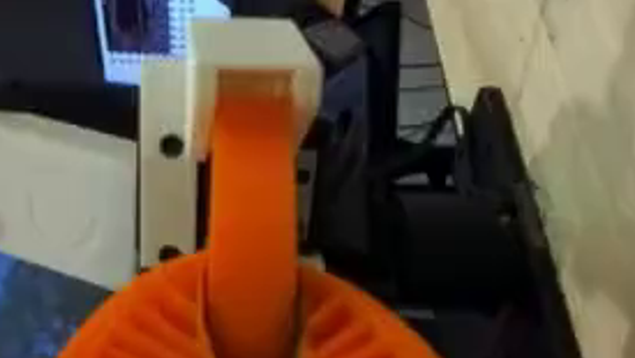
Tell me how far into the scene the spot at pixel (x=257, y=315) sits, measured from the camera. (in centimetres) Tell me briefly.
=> About 16.0 centimeters.
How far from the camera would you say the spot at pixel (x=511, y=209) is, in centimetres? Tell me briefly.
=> About 44.3 centimeters from the camera.
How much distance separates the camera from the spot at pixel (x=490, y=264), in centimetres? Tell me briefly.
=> The camera is 42.8 centimeters from the spot at pixel (x=490, y=264).
